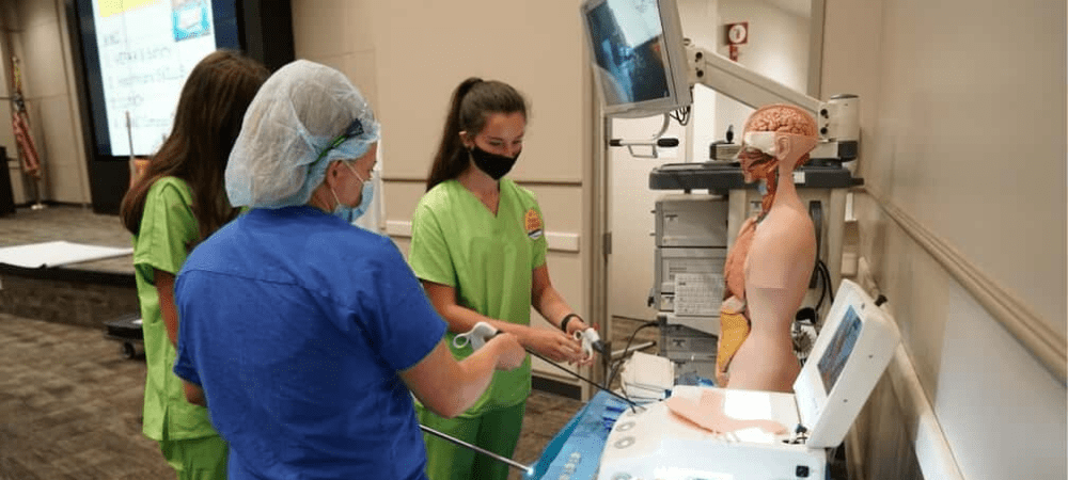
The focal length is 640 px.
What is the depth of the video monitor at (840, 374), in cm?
83.5
